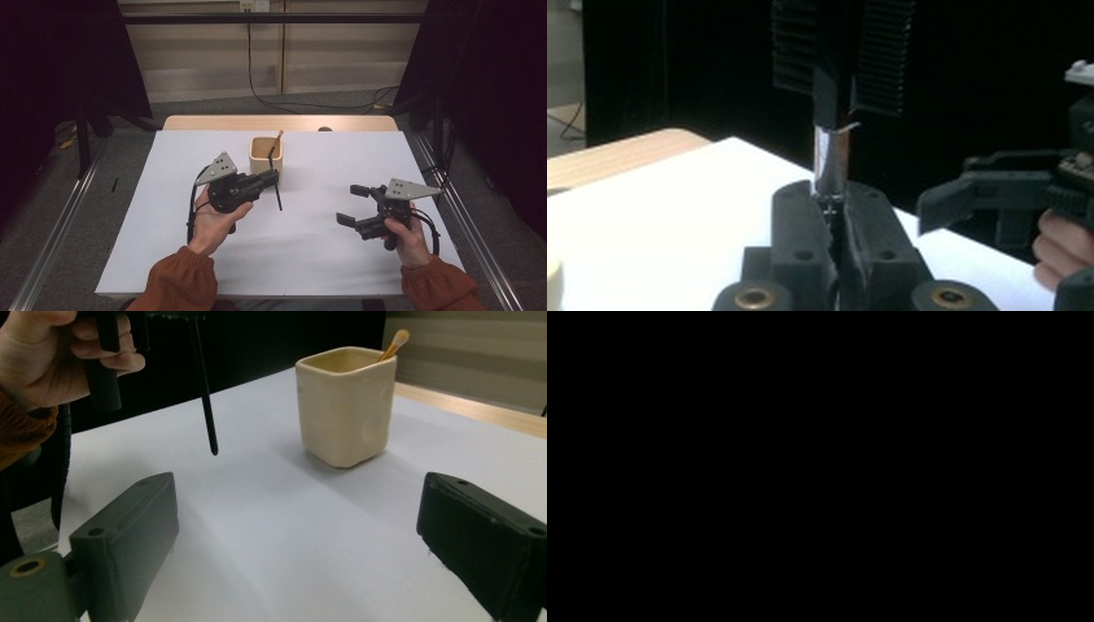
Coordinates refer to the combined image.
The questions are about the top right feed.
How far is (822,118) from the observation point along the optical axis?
93 mm

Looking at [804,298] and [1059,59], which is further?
[1059,59]

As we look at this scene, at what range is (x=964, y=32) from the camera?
3.500ft

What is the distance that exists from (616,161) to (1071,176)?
1.525 ft

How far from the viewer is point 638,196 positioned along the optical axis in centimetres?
45.1

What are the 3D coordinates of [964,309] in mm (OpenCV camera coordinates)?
(20, 22, 68)

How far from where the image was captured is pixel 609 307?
1.019 ft

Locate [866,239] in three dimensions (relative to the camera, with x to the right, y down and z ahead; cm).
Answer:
(0.8, 1.4, 8.3)

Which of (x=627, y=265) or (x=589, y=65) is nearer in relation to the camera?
(x=627, y=265)

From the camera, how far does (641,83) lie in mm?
1428

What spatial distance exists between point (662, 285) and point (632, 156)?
0.868 ft

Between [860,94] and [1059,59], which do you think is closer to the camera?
[860,94]

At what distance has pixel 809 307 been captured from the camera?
0.254 feet

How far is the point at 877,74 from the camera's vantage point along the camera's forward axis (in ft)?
0.308

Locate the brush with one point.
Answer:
(848,30)

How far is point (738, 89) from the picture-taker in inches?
53.85

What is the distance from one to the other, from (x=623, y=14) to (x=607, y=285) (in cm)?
113.3
